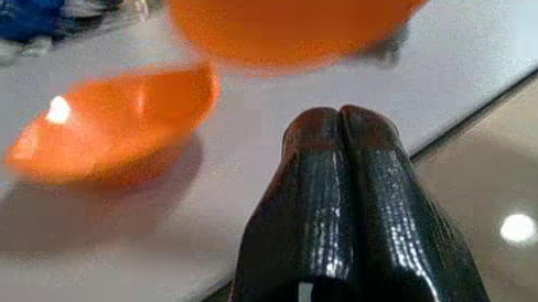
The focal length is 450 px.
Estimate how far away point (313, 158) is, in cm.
7.1
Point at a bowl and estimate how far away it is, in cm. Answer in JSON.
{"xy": [110, 130], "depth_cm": 45.2}
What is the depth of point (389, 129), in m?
0.084
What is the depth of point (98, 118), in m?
0.451
